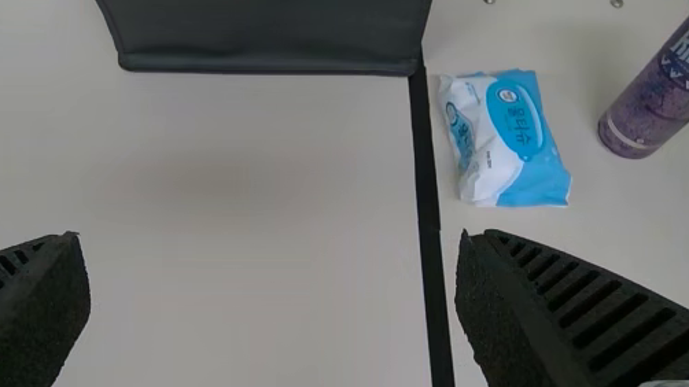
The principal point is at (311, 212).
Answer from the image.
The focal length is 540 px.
How is the wipes pack positioned relative to the camera? Give its x, y, z in cm, where the axes are x right, y down, z forward.
(16.2, -5.7, 44.3)
